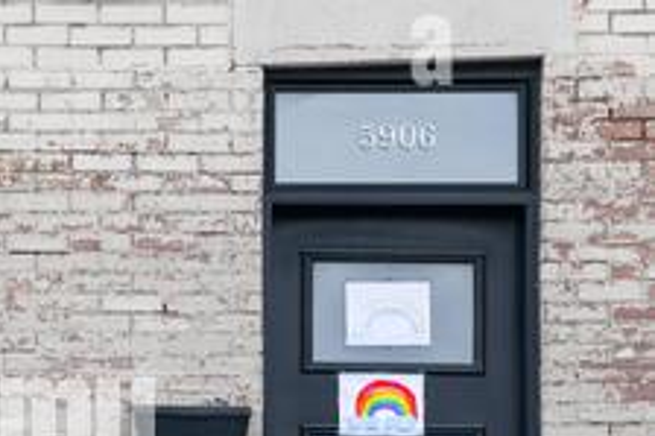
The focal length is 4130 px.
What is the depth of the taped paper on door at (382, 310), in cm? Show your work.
Edges: (343, 313), (431, 313)
Actual size ≈ 31.3 cm
Size in the image = 431 − 343 = 88 px
Depth = focal length × actual size / size in the image = 4130 × 31.3 / 88 = 1469.0 cm
